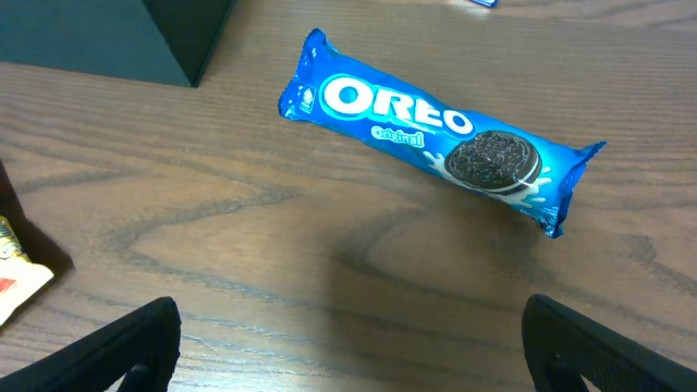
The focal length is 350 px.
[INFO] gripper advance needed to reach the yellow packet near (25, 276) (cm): 8
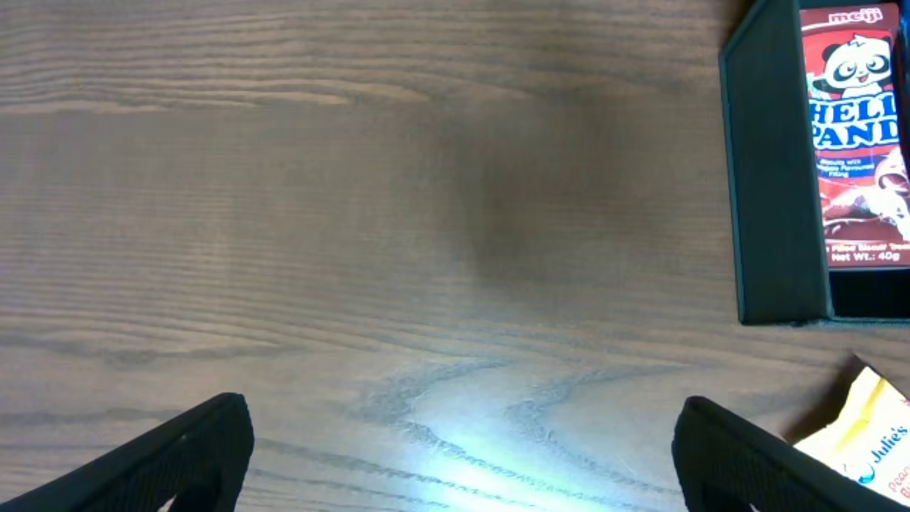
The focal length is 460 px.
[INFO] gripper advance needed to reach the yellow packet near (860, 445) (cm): 11
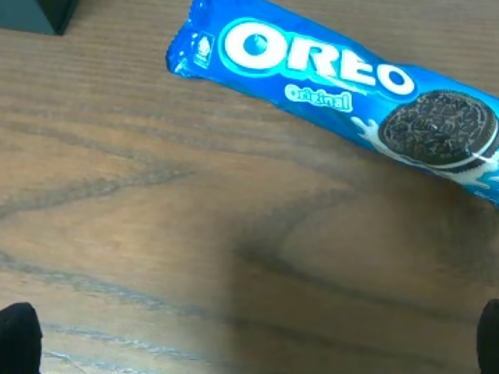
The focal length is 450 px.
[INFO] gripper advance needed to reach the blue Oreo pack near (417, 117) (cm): 11
